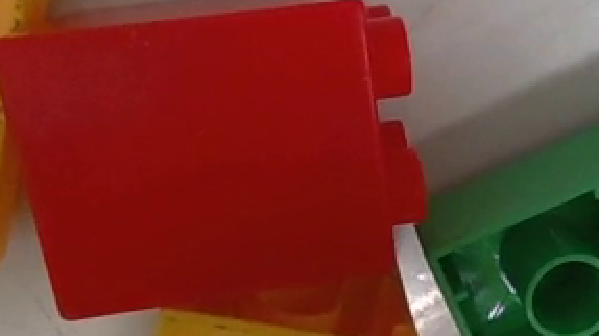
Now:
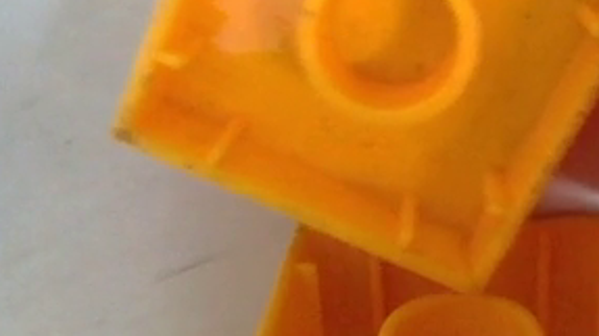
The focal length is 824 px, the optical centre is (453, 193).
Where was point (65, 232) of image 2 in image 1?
out of view
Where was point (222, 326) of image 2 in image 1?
out of view
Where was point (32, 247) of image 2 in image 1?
out of view
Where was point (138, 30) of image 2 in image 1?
out of view
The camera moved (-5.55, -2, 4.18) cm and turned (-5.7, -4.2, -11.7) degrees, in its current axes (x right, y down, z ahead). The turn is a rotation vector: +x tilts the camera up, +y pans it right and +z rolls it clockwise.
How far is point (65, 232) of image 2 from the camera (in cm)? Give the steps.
In image 1: out of view, so can't triangulate
Depth ≈ 7.9 cm
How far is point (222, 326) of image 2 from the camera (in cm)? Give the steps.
In image 1: out of view, so can't triangulate
Depth ≈ 8.4 cm
